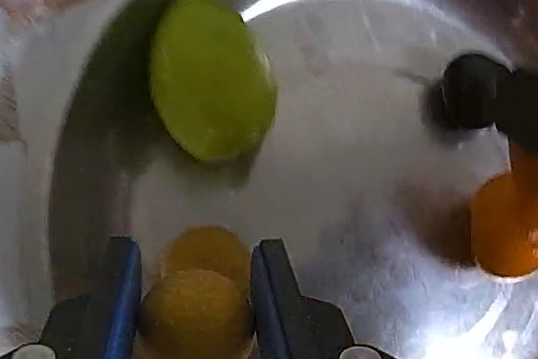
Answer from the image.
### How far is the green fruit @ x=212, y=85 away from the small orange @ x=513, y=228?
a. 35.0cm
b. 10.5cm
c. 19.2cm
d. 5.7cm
b

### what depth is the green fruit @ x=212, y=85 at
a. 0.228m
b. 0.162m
b

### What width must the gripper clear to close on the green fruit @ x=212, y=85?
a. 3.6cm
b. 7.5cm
a

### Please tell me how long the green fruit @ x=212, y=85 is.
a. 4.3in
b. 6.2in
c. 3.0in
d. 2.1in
d

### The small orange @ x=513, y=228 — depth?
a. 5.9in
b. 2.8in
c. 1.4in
a

